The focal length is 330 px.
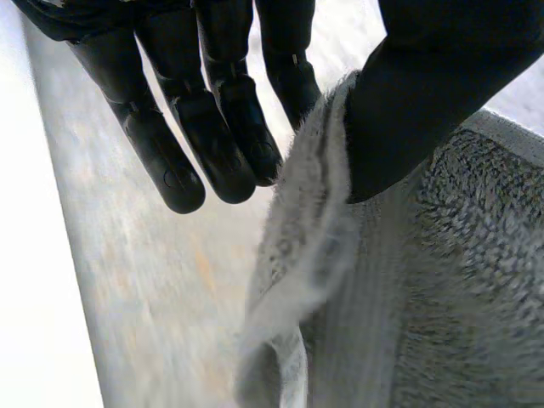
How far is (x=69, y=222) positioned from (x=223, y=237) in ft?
1.053

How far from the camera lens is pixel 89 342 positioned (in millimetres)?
562

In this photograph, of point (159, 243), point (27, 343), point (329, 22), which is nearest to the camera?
point (27, 343)

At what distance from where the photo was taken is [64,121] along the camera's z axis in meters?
0.774

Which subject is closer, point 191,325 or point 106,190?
point 191,325

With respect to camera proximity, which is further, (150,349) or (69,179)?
(69,179)

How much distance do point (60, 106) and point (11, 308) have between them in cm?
50.7

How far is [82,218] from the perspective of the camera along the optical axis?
2.190 feet

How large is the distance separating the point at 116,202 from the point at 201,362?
0.356 m

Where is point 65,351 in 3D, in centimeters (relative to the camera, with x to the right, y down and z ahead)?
(-33.6, 23.4, 53.4)

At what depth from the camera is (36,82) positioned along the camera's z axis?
82.9cm

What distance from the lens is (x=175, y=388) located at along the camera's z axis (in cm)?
52.7

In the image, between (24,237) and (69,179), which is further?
(69,179)

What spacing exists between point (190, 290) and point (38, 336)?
9.47 inches

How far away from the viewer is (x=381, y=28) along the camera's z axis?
2.608 feet

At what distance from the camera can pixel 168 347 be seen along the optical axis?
1.817 ft

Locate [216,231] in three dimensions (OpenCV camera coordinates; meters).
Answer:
(-0.106, 0.046, 0.626)

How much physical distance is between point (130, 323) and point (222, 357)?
174mm

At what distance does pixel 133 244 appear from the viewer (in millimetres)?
634

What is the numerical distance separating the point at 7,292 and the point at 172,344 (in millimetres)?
262

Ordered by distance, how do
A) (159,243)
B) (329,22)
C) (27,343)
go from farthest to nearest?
(329,22) > (159,243) > (27,343)

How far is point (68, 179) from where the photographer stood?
27.87 inches

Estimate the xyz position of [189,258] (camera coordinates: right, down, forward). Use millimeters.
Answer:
(-151, 95, 610)
